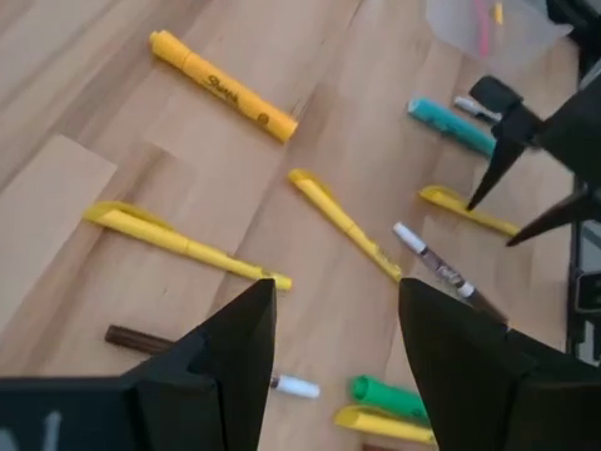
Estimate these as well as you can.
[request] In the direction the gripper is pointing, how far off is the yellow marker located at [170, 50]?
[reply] 21.5 cm
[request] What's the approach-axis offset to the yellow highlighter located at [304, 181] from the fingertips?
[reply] 20.4 cm
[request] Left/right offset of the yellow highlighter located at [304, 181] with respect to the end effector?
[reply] Left 1.0 cm
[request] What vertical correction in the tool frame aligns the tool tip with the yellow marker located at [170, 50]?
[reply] Up 7.7 cm
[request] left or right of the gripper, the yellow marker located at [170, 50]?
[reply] Left
